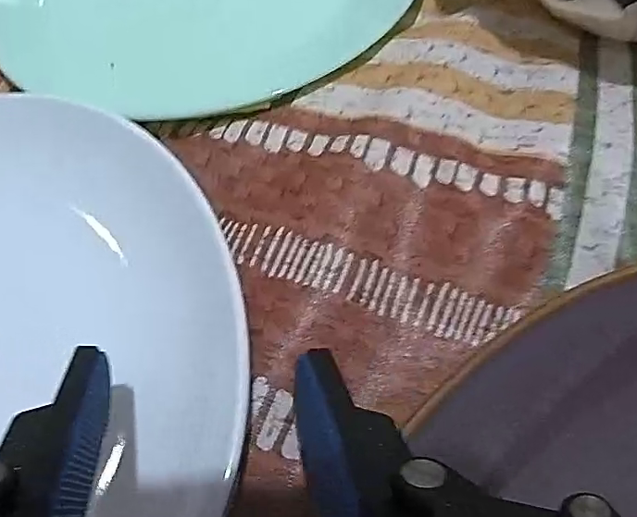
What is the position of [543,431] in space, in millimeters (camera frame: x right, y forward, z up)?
(46, 105, -34)

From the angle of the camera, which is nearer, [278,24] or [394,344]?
[394,344]

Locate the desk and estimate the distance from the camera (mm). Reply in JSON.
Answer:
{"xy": [400, 207], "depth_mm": 148}

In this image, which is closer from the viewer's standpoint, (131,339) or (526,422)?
(526,422)

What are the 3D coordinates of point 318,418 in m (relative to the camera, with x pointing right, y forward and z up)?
(0.001, 0.102, -0.029)

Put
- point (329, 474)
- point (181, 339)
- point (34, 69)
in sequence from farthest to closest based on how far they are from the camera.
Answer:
point (34, 69), point (181, 339), point (329, 474)

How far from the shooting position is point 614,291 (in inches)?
4.41

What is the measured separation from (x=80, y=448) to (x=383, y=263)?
84 mm

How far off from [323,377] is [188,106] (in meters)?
0.10

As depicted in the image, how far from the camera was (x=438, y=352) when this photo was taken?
0.13 metres

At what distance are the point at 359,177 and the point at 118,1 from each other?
12.8 centimetres

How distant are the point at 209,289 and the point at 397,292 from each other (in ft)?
0.15

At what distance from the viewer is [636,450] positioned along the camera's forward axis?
0.11 meters

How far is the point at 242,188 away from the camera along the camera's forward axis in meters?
0.16

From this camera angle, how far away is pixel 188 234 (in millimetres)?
139

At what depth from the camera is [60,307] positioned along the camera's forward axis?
0.474 ft

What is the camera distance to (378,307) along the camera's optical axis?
0.14m

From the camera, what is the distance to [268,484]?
0.12 metres
